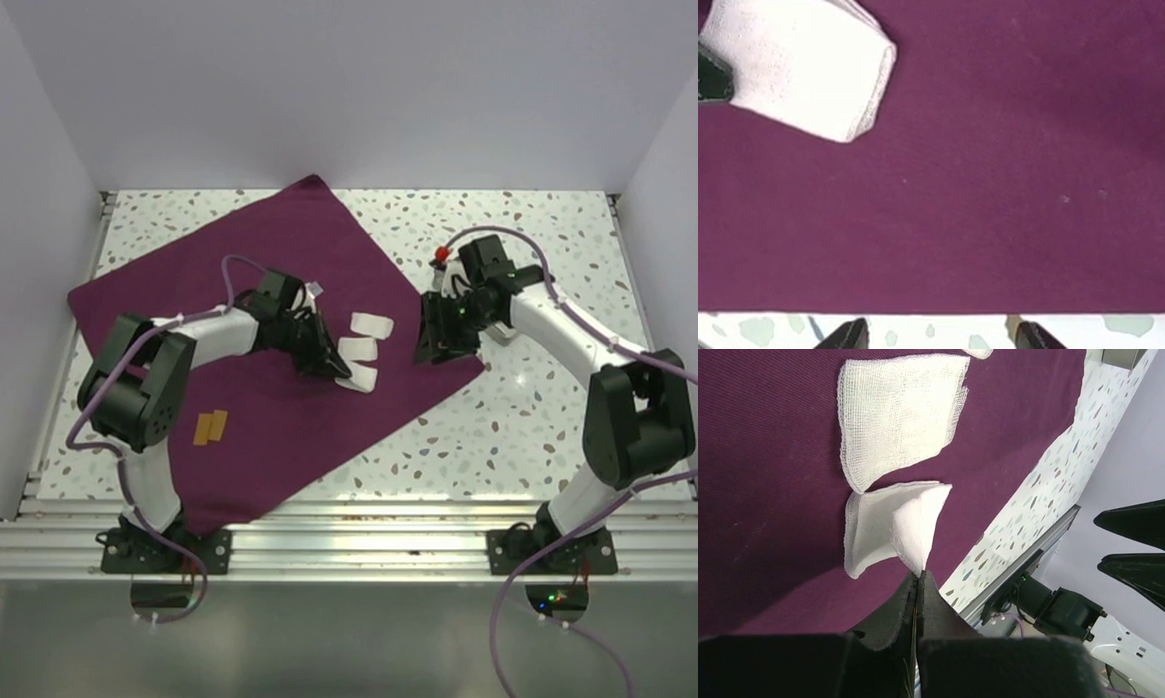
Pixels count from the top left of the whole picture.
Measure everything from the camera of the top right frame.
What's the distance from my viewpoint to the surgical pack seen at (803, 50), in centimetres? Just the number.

23.6

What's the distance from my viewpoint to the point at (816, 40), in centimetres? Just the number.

23.5

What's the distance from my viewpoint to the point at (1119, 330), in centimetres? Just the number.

22.9

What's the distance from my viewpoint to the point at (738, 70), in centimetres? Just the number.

23.9

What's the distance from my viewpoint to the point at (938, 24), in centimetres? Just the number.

21.9

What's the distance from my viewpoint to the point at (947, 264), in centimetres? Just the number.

25.7

